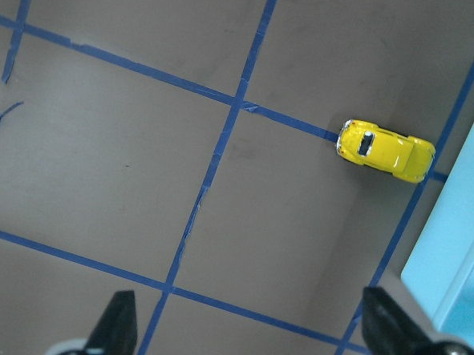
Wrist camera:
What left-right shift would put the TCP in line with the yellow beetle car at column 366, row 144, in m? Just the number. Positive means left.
-0.142
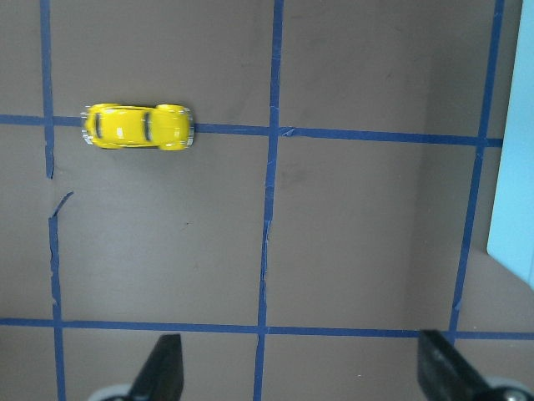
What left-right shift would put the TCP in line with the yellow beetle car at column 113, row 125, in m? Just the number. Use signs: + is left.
+0.172
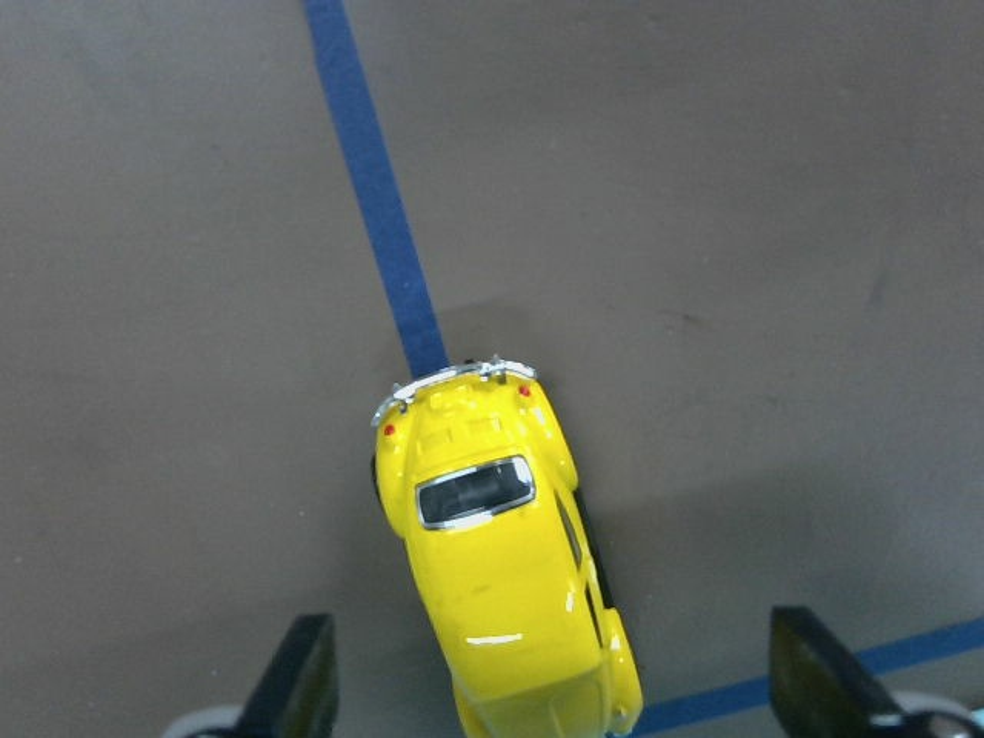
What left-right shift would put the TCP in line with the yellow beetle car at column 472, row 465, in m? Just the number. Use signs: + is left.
+0.017
